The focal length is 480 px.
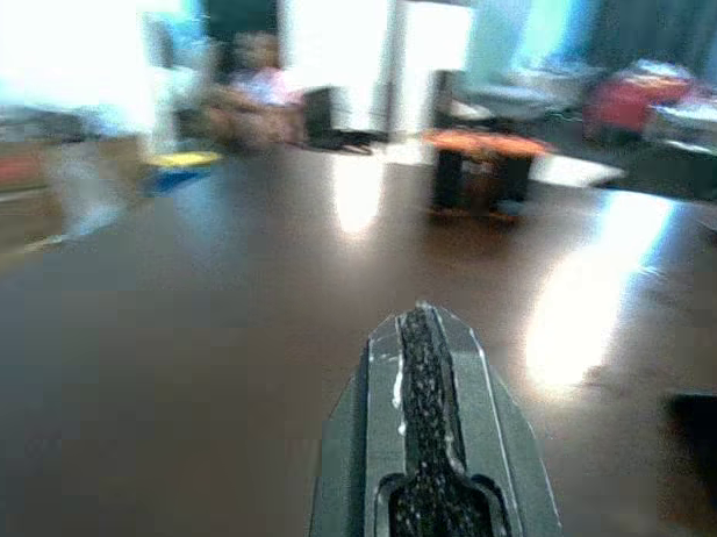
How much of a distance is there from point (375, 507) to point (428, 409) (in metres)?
0.019

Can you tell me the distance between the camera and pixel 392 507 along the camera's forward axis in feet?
0.208

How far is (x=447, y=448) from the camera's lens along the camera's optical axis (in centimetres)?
6.9

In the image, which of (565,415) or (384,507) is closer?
(384,507)

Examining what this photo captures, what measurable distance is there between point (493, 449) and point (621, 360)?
30.7 cm

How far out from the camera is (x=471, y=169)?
1.810 ft

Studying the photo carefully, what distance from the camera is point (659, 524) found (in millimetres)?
212

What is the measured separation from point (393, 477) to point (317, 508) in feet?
0.036

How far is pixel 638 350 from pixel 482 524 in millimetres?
334

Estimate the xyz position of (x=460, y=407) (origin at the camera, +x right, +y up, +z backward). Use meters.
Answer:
(0.016, -0.022, -0.074)

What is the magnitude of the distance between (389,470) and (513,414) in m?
0.023

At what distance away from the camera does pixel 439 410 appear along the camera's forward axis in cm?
7.5

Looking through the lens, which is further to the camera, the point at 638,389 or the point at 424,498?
the point at 638,389

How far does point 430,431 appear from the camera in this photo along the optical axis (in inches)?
2.84

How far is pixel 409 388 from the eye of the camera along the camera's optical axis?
0.080 meters

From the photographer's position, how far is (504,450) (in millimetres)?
69

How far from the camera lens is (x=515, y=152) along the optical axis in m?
0.547

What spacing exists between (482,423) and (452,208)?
1.702 feet

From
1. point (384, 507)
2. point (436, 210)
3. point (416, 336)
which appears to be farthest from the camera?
point (436, 210)

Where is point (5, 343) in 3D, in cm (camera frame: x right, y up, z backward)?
(-24.0, -5.1, -32.1)

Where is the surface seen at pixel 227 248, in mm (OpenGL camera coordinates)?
(-130, 20, -467)

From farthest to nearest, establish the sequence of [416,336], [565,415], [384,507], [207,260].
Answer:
[207,260]
[565,415]
[416,336]
[384,507]

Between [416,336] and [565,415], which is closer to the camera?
[416,336]
